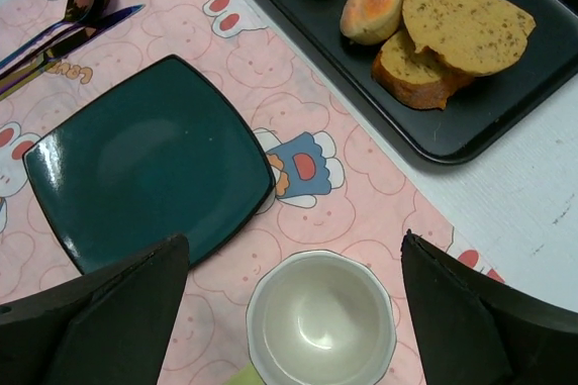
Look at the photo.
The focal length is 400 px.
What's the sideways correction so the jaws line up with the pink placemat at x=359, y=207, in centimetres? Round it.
5 centimetres to the right
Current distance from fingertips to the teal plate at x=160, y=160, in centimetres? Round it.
24 centimetres
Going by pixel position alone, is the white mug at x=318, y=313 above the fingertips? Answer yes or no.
no
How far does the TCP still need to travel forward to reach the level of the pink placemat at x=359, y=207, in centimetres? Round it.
13 centimetres
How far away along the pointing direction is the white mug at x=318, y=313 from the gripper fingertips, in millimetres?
46 millimetres
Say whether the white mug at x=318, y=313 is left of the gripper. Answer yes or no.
no
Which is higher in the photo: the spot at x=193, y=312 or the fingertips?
the fingertips
